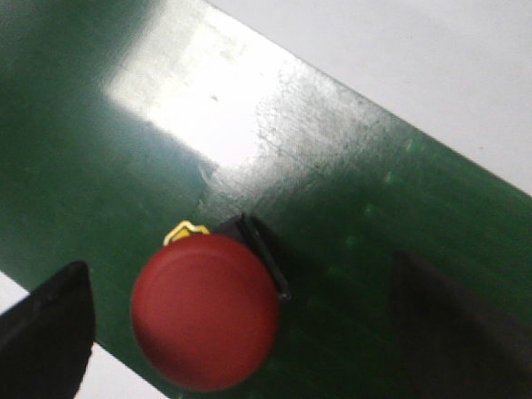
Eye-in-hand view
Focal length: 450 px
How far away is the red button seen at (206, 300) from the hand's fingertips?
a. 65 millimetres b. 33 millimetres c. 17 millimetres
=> c
